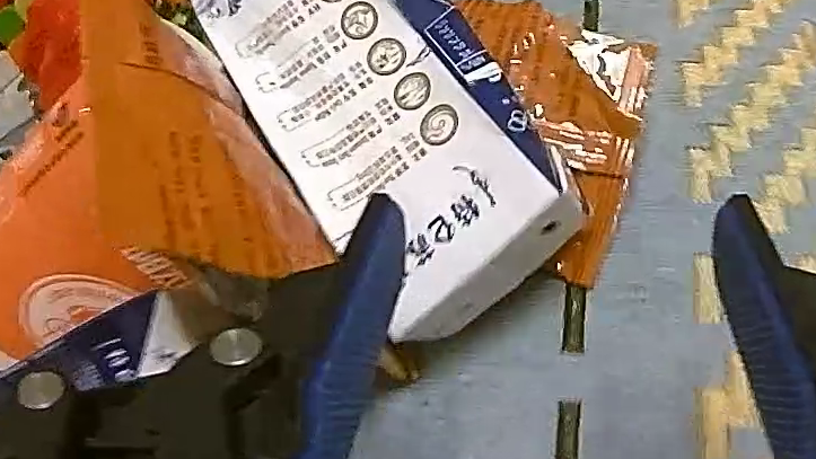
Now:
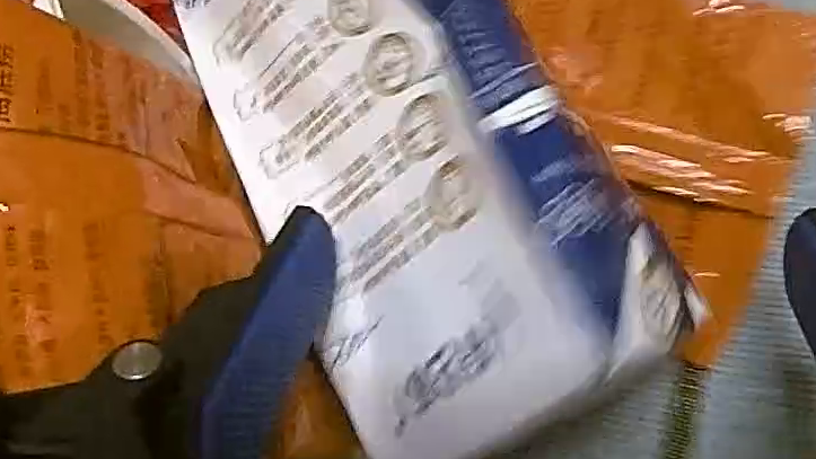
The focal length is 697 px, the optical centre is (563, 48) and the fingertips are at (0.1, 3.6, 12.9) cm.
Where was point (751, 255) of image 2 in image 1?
[612, 202]
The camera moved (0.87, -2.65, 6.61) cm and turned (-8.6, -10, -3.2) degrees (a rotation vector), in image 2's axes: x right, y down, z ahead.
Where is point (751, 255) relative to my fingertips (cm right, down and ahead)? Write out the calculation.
In image 1: (612, 202)
Lens distortion: small
Corrected for the turn = (612, 202) rotated by (8.6, 10, 3.2) degrees = (729, 103)
Disparity in y = 103 − 255 = -152 px
Pixels from centre = 103 − 48 = 55 px
Depth = (focal length × move down − pixels from centre × move ahead) / disparity = (697 × (-2.65) − 55 × 6.61) / (-152) = (-1847.05 − 363.55) / (-152) = -2210.6 / (-152) = 14.5 cm
Right of the camera ≈ 4.1 cm
Down from the camera ≈ 4.6 cm
From the fingertips = (right, down, depth) − fingertips = (4.1, 4.6, 14.5) − (0.1, 3.6, 12.9) = (4.0, 1.0, 1.6) cm
Would the fingertips close on that exact spot? maybe
